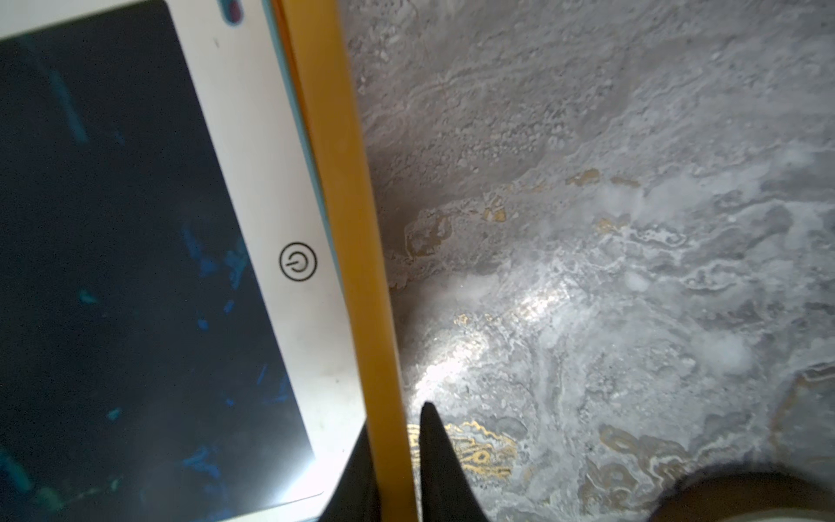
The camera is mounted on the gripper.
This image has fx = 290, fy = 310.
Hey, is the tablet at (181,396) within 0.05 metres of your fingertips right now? no
